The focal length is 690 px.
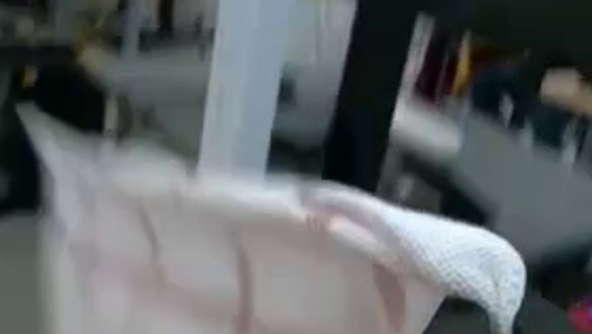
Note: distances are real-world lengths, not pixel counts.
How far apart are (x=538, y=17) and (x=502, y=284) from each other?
2.112ft

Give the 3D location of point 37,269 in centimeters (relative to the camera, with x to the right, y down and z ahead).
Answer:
(-84.5, 35.0, 249.3)

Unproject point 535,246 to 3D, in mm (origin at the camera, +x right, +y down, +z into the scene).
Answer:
(260, 86, 709)

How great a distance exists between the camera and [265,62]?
354 mm

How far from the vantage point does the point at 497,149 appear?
3.365 ft

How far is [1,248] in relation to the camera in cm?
259.2

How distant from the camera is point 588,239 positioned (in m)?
0.756

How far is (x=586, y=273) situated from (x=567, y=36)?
0.316 m

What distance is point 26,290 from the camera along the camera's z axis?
2364mm

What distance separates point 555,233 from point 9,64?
2.390 meters

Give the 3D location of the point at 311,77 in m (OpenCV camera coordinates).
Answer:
(0.031, -0.140, 1.105)

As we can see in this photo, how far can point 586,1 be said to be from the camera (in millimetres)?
657

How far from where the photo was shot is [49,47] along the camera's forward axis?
2.930 metres

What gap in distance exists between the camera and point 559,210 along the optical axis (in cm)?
83.0

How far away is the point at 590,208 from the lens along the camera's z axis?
0.870 metres
